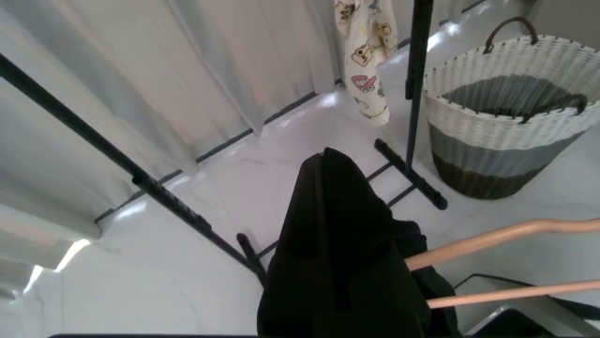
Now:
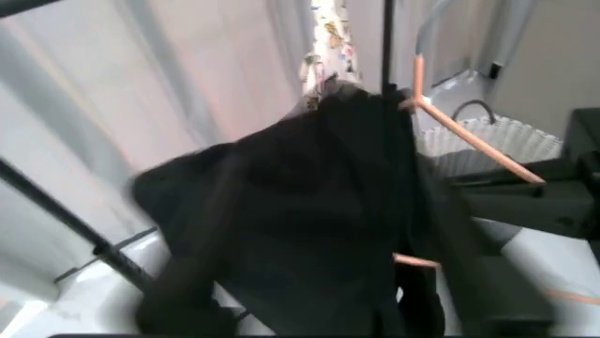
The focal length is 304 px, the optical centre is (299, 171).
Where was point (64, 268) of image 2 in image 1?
[101, 209]
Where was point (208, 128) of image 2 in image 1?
[226, 66]
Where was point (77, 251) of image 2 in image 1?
[111, 194]
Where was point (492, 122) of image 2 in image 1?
[534, 42]
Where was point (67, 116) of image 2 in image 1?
[83, 58]
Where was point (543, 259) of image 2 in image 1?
[573, 189]
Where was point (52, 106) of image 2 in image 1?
[68, 47]
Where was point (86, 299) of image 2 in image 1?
[125, 237]
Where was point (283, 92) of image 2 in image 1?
[301, 23]
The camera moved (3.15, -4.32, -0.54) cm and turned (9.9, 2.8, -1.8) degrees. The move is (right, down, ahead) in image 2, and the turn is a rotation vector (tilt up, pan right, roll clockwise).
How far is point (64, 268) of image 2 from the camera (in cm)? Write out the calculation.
In image 1: (101, 209)
Lens distortion: small
With the camera's turn undone = (101, 209) rotated by (-9.9, -2.8, 1.8) degrees = (69, 259)
Shift in y = 259 - 268 = -9 px, too small to triangulate
Estimated depth ≈ 137.0 cm
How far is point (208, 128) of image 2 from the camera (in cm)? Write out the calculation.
In image 1: (226, 66)
Lens distortion: small
With the camera's turn undone = (226, 66) rotated by (-9.9, -2.8, 1.8) degrees = (216, 119)
Shift in y = 119 - 128 = -9 px, too small to triangulate
Estimated depth ≈ 133.6 cm
